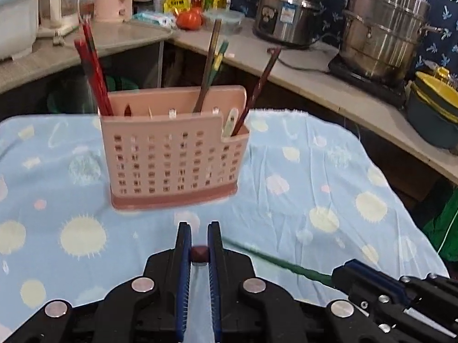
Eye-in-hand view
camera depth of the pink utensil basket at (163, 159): 339 millimeters
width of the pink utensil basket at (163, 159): 180 millimeters
